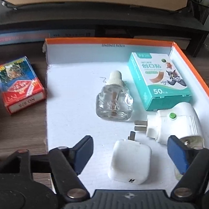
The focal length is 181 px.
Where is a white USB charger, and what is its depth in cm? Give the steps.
Position in the image: (130, 161)
Opposite edges: (112, 153), (150, 161)
Apparent span = sqrt((150 - 112)**2 + (161 - 153)**2) = 39 px
Real span ~ 3.9 cm
Depth = focal length * real span / apparent span = 181 * 3.9 / 39 = 18.1 cm
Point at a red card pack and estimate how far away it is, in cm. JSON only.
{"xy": [19, 83], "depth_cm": 21.6}
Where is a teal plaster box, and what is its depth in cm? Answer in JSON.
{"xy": [159, 83], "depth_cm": 25.6}
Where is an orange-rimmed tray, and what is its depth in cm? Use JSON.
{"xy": [205, 87], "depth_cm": 25.6}
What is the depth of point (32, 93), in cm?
21.2
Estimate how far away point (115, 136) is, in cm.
22.0
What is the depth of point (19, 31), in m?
0.279
